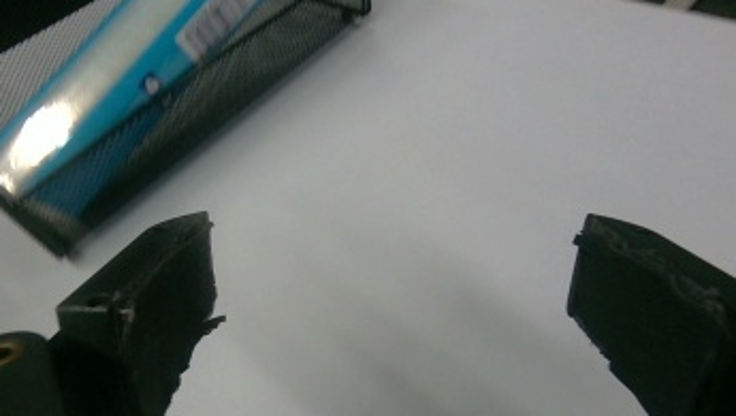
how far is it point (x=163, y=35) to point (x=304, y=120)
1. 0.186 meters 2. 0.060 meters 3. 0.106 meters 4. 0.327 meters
3
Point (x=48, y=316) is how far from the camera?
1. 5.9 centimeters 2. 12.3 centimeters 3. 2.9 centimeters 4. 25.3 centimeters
4
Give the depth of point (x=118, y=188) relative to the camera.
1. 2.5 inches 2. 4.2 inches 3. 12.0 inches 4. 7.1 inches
3
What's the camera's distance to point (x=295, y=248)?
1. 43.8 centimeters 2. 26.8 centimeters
2
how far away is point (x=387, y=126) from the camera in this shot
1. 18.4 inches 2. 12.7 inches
2
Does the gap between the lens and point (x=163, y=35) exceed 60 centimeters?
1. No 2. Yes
1
